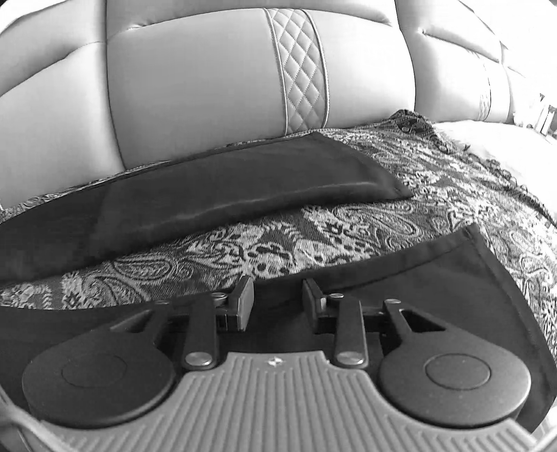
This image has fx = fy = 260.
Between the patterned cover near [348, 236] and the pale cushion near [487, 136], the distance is 61 centimeters.
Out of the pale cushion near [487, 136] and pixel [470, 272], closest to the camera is pixel [470, 272].
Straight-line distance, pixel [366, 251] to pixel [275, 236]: 7 centimeters.
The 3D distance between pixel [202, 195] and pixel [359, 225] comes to 15 centimeters.
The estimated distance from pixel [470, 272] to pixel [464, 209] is 10 centimeters.
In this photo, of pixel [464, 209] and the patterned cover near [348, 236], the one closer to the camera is the patterned cover near [348, 236].
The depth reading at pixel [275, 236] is 21 centimeters.
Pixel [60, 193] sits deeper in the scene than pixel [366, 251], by 14 centimeters.
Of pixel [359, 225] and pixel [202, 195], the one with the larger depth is pixel [202, 195].
